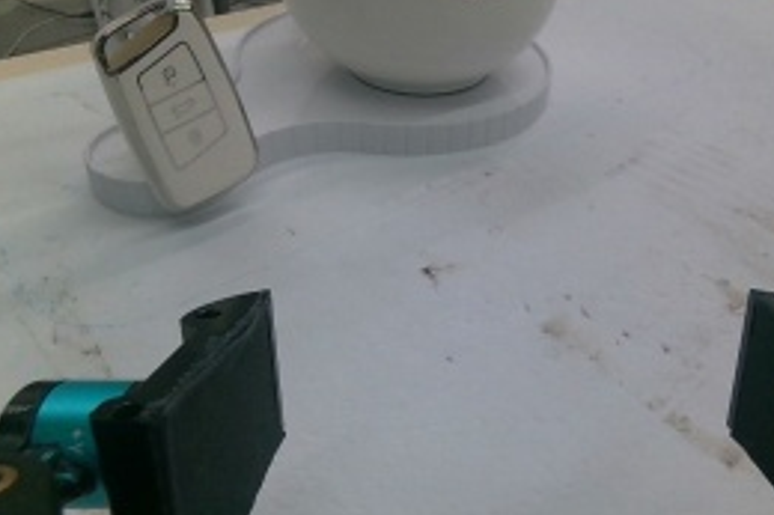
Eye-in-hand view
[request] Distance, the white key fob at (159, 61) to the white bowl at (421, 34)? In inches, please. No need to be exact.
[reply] 4
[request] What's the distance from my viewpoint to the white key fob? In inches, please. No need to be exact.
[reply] 9
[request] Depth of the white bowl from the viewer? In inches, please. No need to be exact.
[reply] 11
